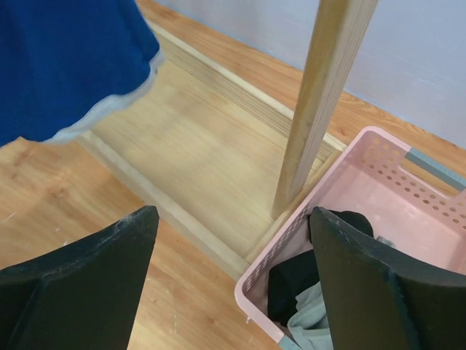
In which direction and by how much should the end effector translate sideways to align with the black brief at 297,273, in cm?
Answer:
Right by 6.3 centimetres
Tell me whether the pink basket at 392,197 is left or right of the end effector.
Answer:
Right
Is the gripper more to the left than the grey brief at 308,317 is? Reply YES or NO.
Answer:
YES
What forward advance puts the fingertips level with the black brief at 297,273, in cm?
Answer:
Roughly 6.0 centimetres
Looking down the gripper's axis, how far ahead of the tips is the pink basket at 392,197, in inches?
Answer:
Roughly 7.5 inches
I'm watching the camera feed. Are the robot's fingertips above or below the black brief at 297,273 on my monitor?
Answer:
Above
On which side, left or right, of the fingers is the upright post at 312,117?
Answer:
Right
